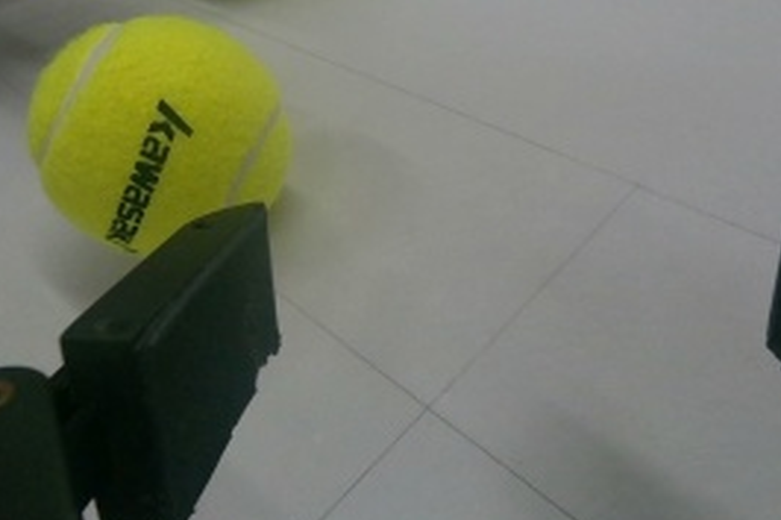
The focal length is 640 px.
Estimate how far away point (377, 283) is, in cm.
17.6
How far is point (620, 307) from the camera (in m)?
0.162
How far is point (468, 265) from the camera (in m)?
0.177
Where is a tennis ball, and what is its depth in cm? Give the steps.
Location: (160, 133)
Opposite edges: (40, 169), (273, 81)
Size in pixels = √((273 - 40)² + (169 - 81)²) = 249 px
Physical size ≈ 6.1 cm
Depth = focal length · physical size / size in pixels = 640 · 6.1 / 249 = 15.7 cm
